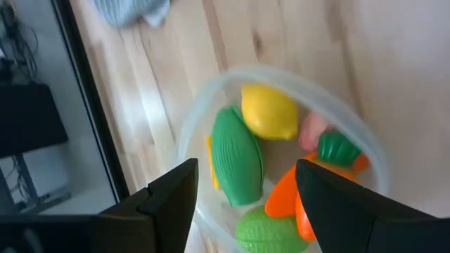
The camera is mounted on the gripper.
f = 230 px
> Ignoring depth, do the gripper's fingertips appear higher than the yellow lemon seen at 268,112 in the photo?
No.
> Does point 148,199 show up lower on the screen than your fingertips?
Yes.
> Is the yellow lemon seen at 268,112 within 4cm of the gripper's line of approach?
Yes.
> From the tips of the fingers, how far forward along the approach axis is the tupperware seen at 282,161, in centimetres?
11.0cm.
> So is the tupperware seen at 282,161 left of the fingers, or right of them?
Right.
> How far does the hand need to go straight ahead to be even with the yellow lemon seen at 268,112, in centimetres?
9.0cm.
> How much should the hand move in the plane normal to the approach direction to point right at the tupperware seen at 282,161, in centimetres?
Right by 4.6cm, down by 5.6cm.
